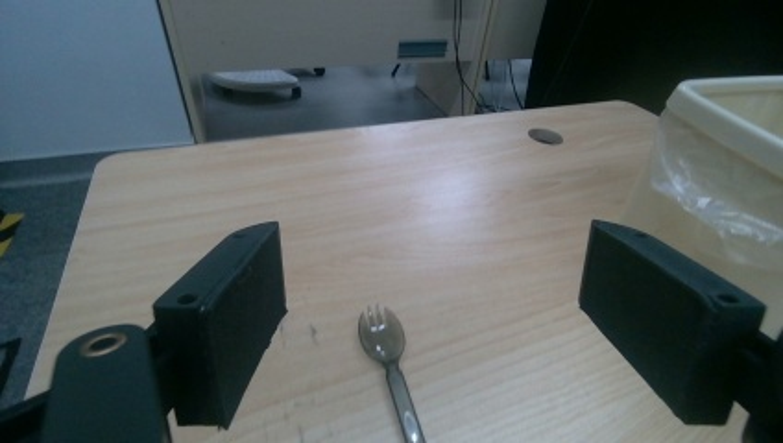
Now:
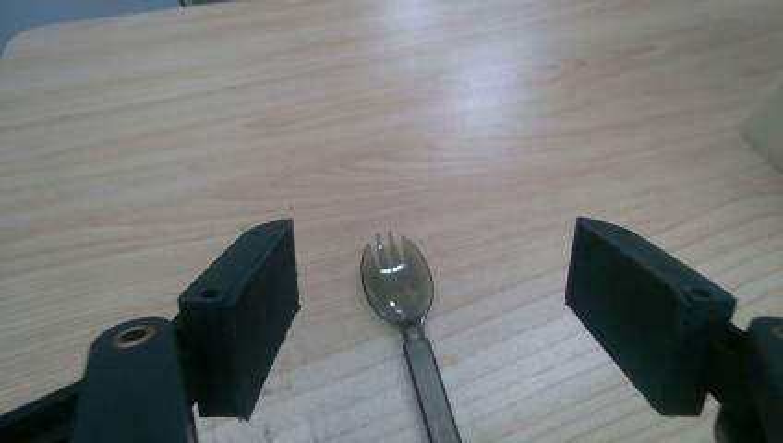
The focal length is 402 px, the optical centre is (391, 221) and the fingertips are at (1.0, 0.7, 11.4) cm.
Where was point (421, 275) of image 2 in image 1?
[397, 332]
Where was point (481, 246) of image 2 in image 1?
[436, 315]
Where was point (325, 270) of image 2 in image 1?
[334, 330]
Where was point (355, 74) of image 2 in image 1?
[350, 197]
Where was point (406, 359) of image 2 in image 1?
[387, 384]
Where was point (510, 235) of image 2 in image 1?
[456, 308]
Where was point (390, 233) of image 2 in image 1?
[377, 305]
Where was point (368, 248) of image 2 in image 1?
[362, 315]
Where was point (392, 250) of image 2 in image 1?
[378, 316]
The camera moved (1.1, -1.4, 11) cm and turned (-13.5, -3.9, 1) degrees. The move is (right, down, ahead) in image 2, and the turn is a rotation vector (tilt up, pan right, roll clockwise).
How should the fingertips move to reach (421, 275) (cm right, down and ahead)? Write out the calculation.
In image 1: (397, 332)
Lens distortion: small
With the camera's turn undone = (397, 332) rotated by (13.5, 3.9, -1) degrees = (425, 234)
Disparity in y = 234 − 275 = -41 px
Pixels from centre = 234 − 221 = 13 px
Depth = (focal length × move down − pixels from centre × move ahead) ÷ disparity = (402 × (-1.4) − 13 × 11) ÷ (-41) = (-562.8 − 143) ÷ (-41) = -705.8 ÷ (-41) = 17.2 cm
Right of the camera = (x − centre x) × depth ÷ focal length = (421 − 391) × 17.2 ÷ 402 = 1.3 cm
Down from the camera = (y − centre y) × depth ÷ focal length = (275 − 221) × 17.2 ÷ 402 = 2.3 cm
Offset = (right, down, depth) − fingertips = (1.3, 2.3, 17.2) − (1.0, 0.7, 11.4) = (0.3, 1.6, 5.8) cm
Is that point where the fingertips would close? no
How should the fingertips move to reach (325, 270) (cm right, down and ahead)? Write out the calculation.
In image 1: (334, 330)
Lens distortion: small
With the camera's turn undone = (334, 330) rotated by (13.5, 3.9, -1) degrees = (364, 233)
Disparity in x = 364 − 325 = 39 px
Pixels from centre = 364 − 391 = -27 px
Depth = (focal length × move right − pixels from centre × move ahead) ÷ disparity = (402 × 1.1 − (-27) × 11) ÷ 39 = (442.2 − (-297)) ÷ 39 = 739.2 ÷ 39 = 19.0 cm
Right of the camera = (x − centre x) × depth ÷ focal length = (325 − 391) × 19.0 ÷ 402 = -3.1 cm
Down from the camera = (y − centre y) × depth ÷ focal length = (270 − 221) × 19.0 ÷ 402 = 2.3 cm
Offset = (right, down, depth) − fingertips = (-3.1, 2.3, 19.0) − (1.0, 0.7, 11.4) = (-4.1, 1.6, 7.6) cm
Is that point where the fingertips would close? no
